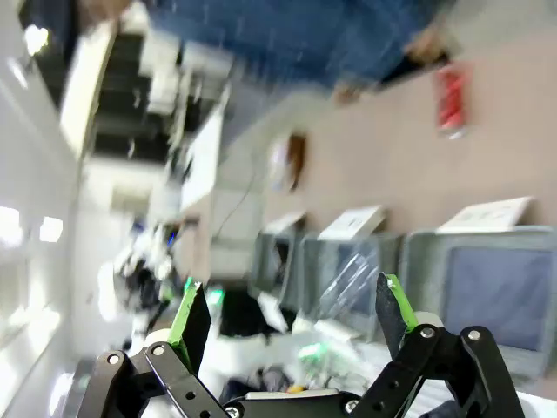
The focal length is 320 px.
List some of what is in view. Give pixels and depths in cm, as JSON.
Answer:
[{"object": "CAN basket", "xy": [426, 260], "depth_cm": 53.5}]

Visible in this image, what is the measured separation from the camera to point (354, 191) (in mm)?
801

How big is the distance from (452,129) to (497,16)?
1.25 m

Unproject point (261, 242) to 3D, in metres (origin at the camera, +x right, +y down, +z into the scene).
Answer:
(-0.062, 0.098, 1.130)

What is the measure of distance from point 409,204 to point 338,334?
32.3 centimetres

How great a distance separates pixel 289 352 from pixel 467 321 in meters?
0.69

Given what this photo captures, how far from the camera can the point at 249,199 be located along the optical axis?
2.69 m

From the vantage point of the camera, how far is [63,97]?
183.39 inches

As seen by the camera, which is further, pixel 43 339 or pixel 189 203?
pixel 43 339

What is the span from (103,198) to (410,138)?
228.27 inches

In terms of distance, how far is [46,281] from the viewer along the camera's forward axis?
3294mm

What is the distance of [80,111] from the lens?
15.852 ft

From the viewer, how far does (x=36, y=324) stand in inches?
106.81

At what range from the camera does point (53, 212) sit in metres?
3.59

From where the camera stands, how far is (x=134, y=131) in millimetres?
5693

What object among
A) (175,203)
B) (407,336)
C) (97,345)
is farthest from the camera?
(175,203)

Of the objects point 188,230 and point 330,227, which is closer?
point 330,227

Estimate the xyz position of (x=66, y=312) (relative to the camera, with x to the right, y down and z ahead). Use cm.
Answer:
(-358.4, 163.9, 434.6)
